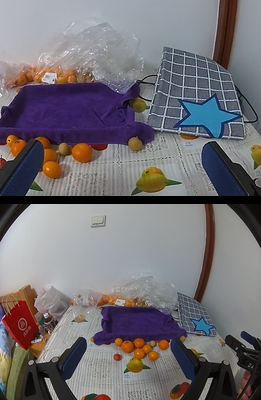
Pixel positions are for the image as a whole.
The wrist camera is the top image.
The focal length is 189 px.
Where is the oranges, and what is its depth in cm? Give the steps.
Pixel: (82, 152)
Edges: (70, 153), (92, 153)
Span in pixels = 92 - 70 = 22 px
Physical span ≈ 4.2 cm
Distance from the camera = focal length · physical span / span in pixels = 189 · 4.2 / 22 = 36.1 cm
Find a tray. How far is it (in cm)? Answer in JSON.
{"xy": [70, 112], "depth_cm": 47.7}
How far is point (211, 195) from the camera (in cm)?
25.6
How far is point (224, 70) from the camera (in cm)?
55.1
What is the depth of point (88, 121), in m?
0.445
